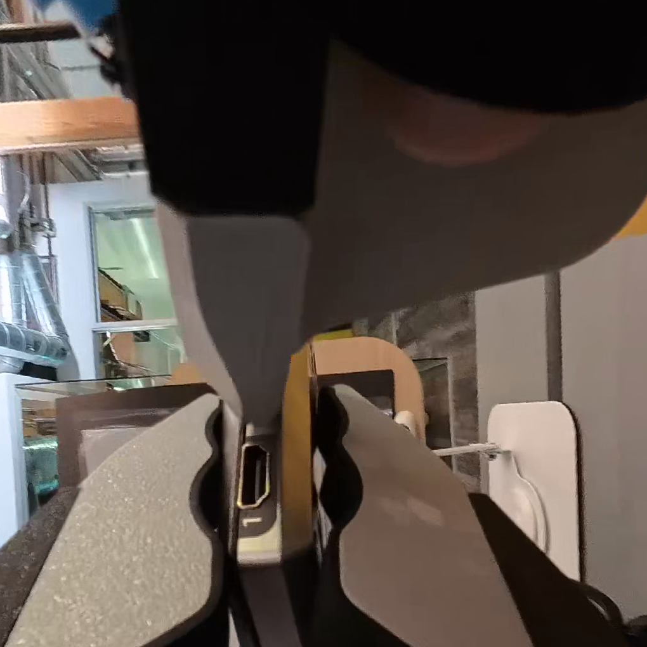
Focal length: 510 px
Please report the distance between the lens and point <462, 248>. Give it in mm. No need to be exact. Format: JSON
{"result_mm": 68}

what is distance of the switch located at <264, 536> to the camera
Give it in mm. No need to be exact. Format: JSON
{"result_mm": 79}

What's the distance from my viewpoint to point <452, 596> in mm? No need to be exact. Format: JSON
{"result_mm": 69}

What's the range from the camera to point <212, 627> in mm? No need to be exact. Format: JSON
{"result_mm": 63}

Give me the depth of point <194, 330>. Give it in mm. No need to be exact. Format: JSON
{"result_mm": 69}

